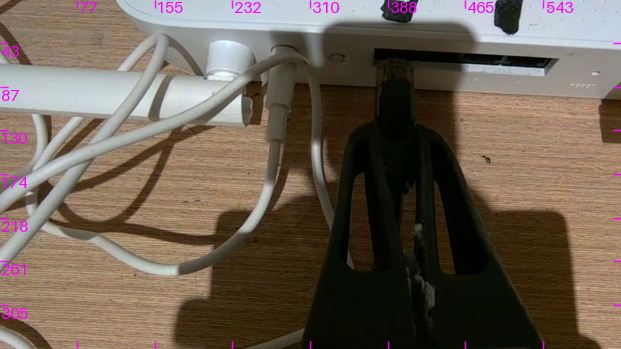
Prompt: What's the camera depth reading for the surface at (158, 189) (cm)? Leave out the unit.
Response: 15.8

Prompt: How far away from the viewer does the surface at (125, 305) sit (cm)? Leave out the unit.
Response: 14.8

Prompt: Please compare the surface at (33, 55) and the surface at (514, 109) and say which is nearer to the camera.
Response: surface at (514, 109)

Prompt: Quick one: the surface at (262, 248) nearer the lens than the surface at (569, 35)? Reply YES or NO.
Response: NO.

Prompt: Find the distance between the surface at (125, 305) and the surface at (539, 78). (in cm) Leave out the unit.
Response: 15.2

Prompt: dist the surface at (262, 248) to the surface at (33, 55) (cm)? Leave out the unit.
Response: 11.5

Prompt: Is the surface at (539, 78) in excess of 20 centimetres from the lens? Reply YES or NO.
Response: NO.

